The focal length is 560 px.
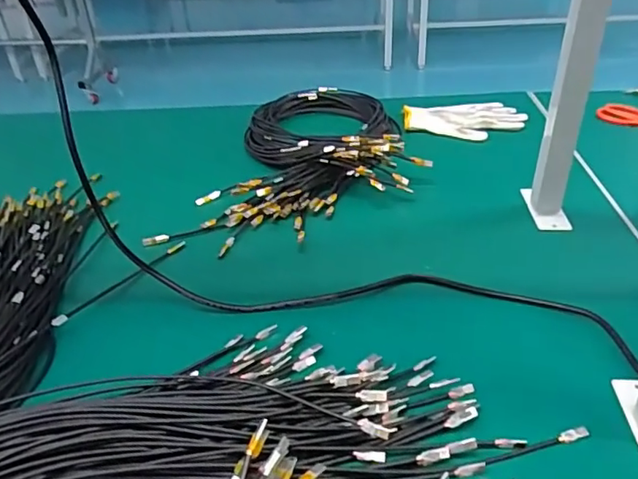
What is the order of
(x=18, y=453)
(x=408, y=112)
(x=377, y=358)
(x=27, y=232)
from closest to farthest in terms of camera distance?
(x=18, y=453) < (x=377, y=358) < (x=27, y=232) < (x=408, y=112)

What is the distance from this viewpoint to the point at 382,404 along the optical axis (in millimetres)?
450

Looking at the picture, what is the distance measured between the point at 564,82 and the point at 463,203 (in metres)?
0.191

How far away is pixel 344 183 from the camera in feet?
2.574

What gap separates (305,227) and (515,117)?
1.533 ft

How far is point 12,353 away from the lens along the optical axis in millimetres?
528

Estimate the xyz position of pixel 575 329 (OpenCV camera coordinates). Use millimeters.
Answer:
(243, 86, 529)

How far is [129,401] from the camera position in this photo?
48.4 centimetres

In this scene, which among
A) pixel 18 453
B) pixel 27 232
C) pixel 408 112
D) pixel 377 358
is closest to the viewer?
pixel 18 453

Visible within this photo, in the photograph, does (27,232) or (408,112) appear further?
(408,112)

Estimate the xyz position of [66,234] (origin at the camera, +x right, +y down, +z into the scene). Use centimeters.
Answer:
(-33.4, -0.7, 73.9)

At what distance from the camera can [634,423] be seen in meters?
0.445

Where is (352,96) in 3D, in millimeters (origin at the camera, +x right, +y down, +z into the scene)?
(64, -267, 1045)

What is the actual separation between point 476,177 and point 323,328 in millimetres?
354

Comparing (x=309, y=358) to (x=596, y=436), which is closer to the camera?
(x=596, y=436)

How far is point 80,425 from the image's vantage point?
0.458 meters

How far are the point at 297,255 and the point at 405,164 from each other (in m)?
0.224

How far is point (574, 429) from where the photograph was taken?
43.7 centimetres

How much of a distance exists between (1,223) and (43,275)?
0.166 meters

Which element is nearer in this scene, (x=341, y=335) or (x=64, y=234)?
(x=341, y=335)

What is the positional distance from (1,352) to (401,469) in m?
0.381

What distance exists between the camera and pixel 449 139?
91.1cm

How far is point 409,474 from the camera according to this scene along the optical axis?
16.49 inches
